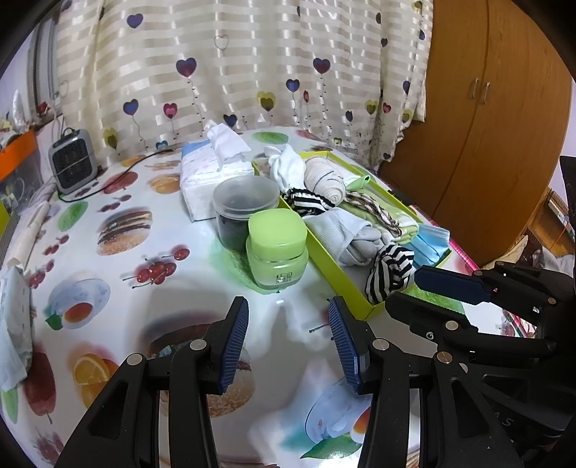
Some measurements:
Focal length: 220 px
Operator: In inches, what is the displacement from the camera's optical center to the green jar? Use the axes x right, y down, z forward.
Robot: (-0.3, 0.2, 6.8)
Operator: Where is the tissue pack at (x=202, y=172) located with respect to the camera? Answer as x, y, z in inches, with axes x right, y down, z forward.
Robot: (-3.8, -3.2, 9.2)
